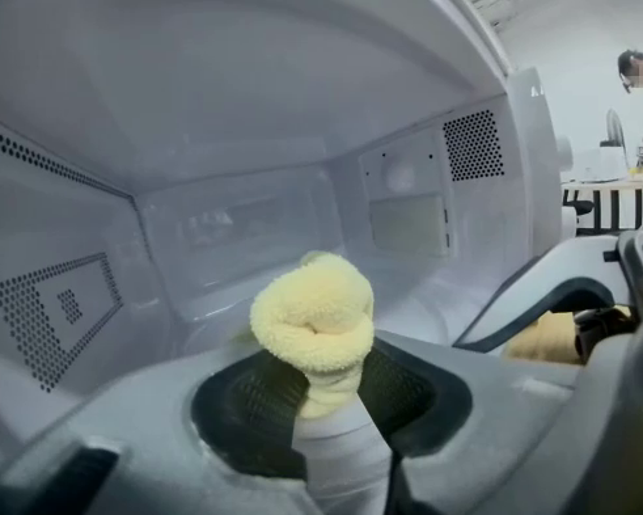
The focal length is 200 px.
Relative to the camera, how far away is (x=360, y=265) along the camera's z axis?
0.31 metres

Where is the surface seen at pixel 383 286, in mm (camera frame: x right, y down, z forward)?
(77, 37, 243)

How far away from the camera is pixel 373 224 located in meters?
0.26

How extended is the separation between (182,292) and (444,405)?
28.6 centimetres

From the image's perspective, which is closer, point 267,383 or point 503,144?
point 267,383

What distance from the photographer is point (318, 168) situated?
0.29 metres

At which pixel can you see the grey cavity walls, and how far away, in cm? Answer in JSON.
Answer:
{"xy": [236, 193], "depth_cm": 24.6}

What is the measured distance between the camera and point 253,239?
0.907ft

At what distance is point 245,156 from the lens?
0.21 metres

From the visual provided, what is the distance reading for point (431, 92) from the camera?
10.7cm

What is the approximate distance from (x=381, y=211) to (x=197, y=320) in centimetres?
28.1

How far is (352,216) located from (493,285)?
20.5cm

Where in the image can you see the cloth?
(312, 316)

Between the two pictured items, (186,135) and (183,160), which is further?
(183,160)

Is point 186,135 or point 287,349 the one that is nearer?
point 287,349

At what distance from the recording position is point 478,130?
117 mm

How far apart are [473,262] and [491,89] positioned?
0.498ft

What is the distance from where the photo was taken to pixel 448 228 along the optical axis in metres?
0.18

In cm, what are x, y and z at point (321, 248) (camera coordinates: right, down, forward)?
(0.0, -1.5, 33.4)
